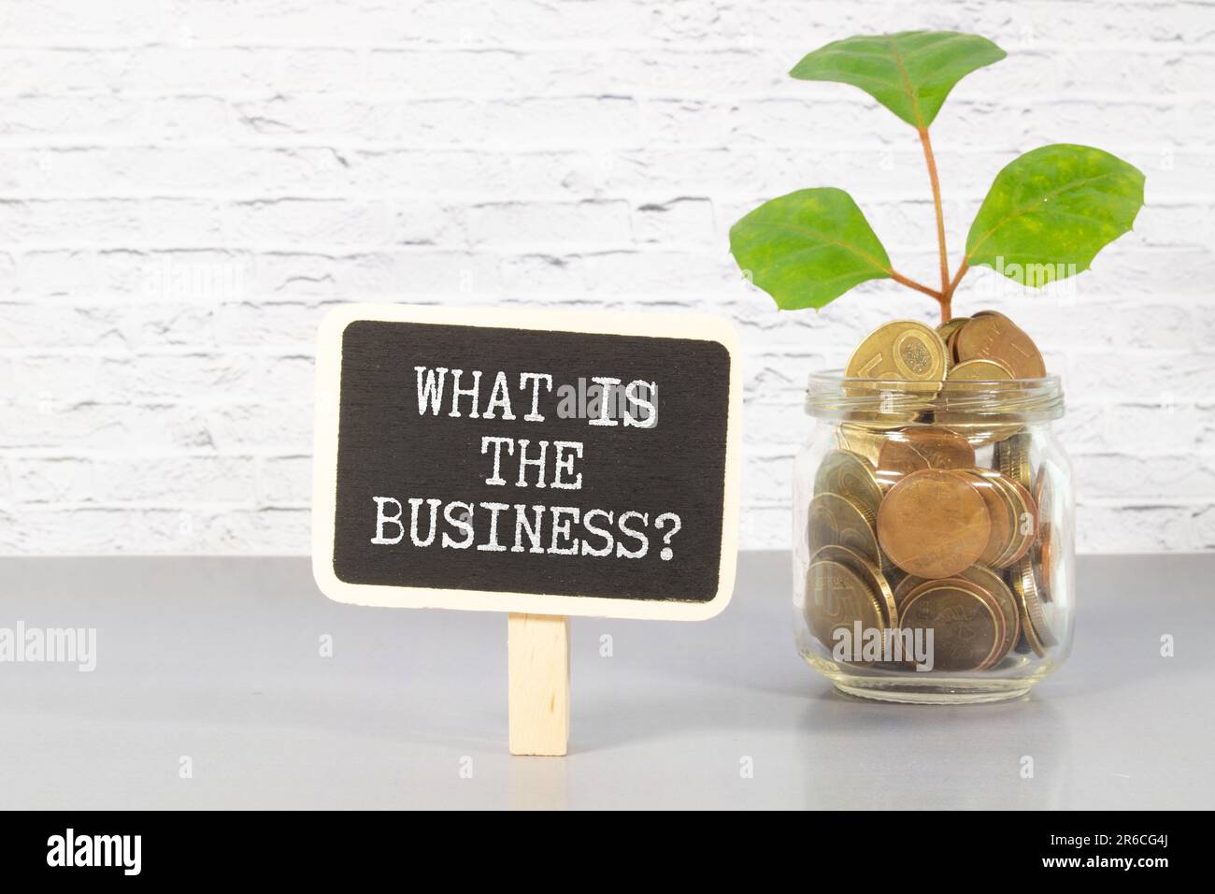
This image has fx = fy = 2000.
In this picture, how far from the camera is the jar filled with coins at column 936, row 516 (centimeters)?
That's 42 centimeters.
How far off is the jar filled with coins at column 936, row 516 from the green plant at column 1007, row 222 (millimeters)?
About 69 millimeters apart.
